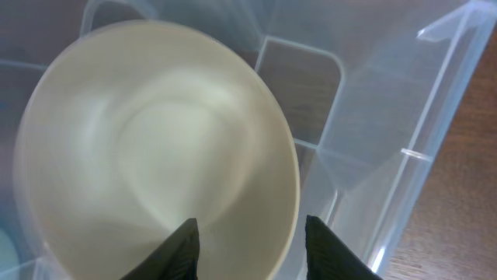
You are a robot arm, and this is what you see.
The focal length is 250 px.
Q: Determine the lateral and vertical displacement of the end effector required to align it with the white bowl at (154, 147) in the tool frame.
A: To line the gripper up with the white bowl at (154, 147) in its own frame, it should move 8.2 cm left and 2.8 cm down.
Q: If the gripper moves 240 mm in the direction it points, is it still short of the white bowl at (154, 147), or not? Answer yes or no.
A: no
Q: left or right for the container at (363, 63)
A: Going by the photo, right.
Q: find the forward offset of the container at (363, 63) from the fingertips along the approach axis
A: Something like 13.2 cm.
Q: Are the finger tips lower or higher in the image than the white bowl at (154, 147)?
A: The finger tips are lower in the image.
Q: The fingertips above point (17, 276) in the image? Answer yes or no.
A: Yes.
